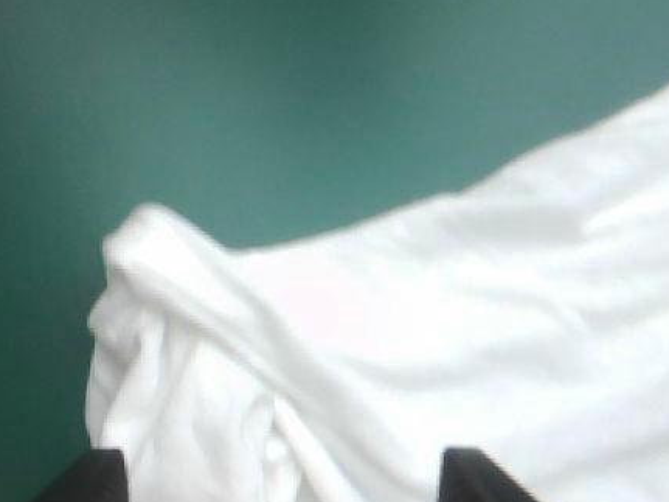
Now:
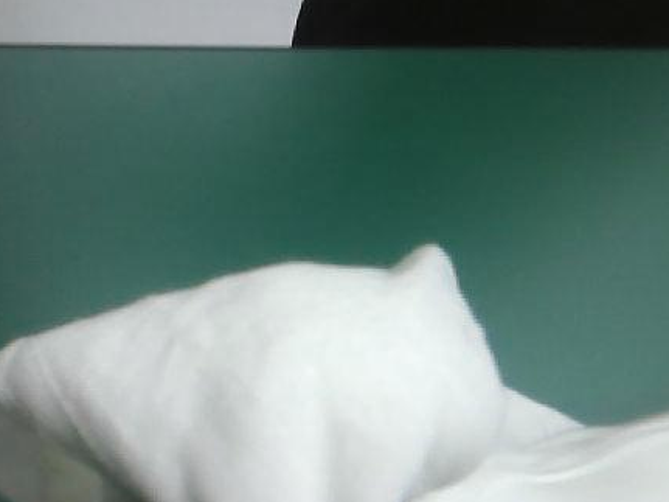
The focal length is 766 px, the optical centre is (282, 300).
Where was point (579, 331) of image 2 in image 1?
out of view
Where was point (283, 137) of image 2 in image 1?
out of view
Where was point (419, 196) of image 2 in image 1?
out of view
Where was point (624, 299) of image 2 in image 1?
out of view
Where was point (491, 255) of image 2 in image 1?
out of view
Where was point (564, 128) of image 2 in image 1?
out of view
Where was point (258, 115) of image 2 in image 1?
out of view
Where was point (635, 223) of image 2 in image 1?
out of view
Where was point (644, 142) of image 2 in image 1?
out of view
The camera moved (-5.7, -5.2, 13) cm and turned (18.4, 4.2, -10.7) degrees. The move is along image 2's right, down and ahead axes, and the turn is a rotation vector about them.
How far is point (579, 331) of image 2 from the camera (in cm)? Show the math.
Match in image 1: out of view, so can't triangulate
Estimated depth: about 27.3 cm
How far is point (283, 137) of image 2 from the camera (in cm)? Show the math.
Match in image 1: out of view, so can't triangulate
Estimated depth: about 29.8 cm
